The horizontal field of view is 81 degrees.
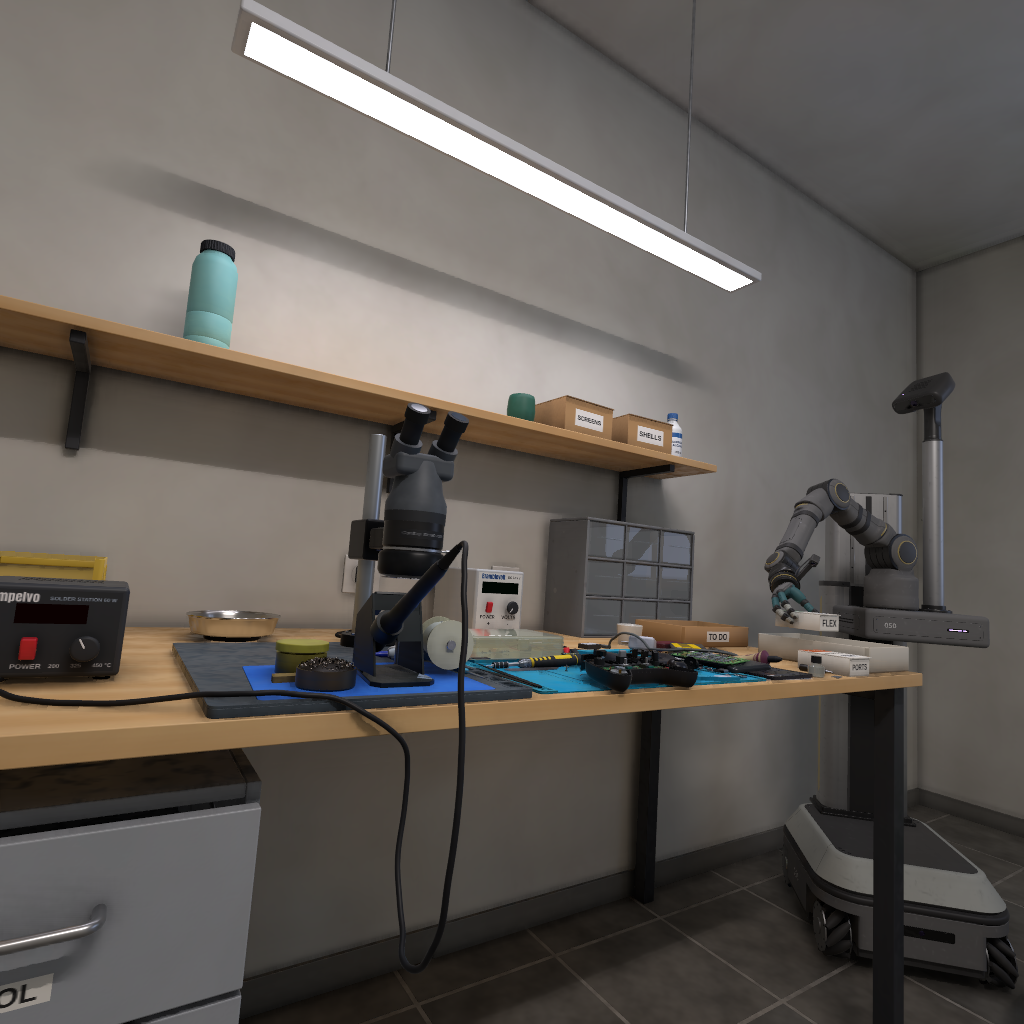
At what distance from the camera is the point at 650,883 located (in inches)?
66.93

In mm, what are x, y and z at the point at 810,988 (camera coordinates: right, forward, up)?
(682, 1372, -1089)

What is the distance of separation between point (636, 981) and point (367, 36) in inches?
89.55

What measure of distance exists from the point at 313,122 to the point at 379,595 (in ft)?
3.90

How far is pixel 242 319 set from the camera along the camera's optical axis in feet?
4.07

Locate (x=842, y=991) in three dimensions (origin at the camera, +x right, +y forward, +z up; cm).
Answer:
(75.3, 136.9, -109.3)

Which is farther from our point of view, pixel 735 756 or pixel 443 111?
pixel 735 756

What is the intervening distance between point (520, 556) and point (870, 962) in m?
1.32

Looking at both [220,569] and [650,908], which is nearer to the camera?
[220,569]

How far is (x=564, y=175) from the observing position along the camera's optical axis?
125.0 cm

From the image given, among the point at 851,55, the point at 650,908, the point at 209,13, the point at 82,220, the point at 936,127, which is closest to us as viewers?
the point at 82,220

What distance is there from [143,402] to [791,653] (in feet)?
4.57

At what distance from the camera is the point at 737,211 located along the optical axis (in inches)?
85.83

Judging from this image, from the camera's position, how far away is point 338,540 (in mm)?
1325

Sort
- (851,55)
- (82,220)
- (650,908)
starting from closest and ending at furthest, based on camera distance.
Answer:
(82,220), (650,908), (851,55)

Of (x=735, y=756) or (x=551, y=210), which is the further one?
(x=735, y=756)

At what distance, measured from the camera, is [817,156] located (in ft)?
7.27

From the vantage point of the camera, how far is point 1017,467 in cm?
252.2

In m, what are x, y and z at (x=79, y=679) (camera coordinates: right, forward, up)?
(-0.462, 0.641, -0.179)

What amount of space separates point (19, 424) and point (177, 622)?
0.43 metres

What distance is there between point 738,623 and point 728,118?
1737mm

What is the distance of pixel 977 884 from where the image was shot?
1.44 meters

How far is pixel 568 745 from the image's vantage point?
1641 mm
